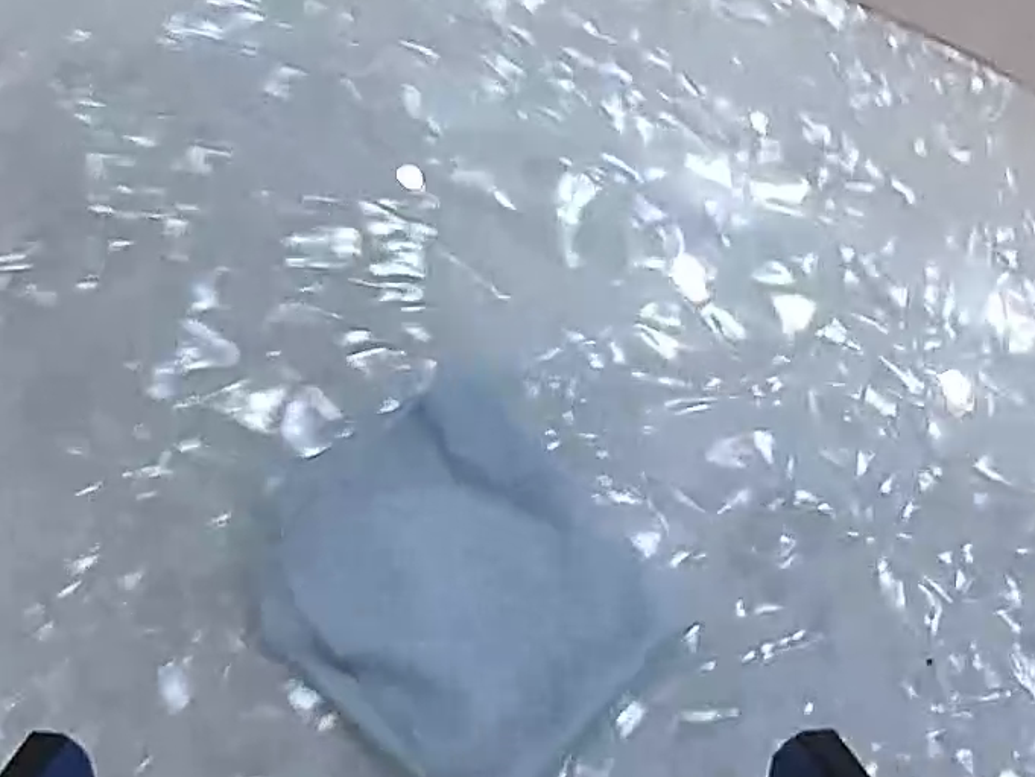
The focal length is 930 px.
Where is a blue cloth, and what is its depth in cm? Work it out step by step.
Location: (438, 578)
Opposite edges: (318, 458), (600, 717)
Span in the image = sqrt((600 - 318)^2 + (717 - 458)^2) = 383 px
Real span: about 9.1 cm
Distance from the camera = focal length * real span / span in the image = 930 * 9.1 / 383 = 22.1 cm
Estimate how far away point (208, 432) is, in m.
0.230
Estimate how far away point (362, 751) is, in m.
0.204
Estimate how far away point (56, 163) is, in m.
0.261
